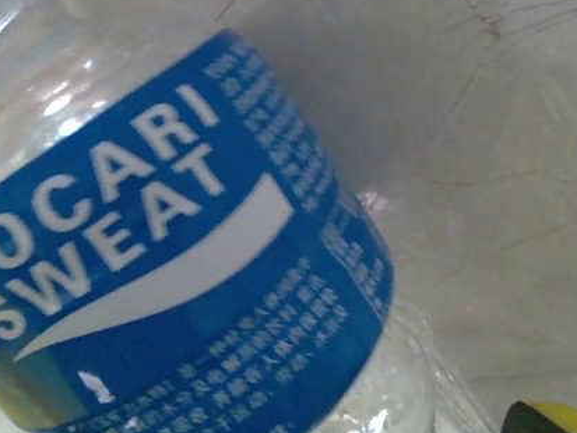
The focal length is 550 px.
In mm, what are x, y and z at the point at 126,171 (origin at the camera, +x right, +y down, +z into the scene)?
(-19, -5, 64)

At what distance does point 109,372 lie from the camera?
65 mm

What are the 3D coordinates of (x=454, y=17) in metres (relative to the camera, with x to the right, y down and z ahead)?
(0.028, -0.033, 0.096)

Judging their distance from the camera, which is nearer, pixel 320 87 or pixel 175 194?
pixel 175 194

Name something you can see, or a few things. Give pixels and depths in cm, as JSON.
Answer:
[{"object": "blue Pocari Sweat bottle", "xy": [162, 295], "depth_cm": 6.5}]

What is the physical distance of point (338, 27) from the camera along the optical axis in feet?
0.33

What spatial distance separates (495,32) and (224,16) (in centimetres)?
4.7

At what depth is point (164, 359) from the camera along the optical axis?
0.07 metres

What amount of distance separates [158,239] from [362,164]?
2.20 inches

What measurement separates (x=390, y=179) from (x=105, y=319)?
66 mm

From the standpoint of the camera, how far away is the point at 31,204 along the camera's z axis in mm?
62

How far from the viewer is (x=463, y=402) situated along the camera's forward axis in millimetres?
134

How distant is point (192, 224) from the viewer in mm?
66

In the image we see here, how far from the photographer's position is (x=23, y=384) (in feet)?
0.22

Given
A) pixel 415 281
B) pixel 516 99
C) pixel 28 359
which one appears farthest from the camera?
pixel 415 281

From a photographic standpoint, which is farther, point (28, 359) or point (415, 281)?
point (415, 281)

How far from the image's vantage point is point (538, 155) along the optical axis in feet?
0.34

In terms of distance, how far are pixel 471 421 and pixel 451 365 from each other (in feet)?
0.06
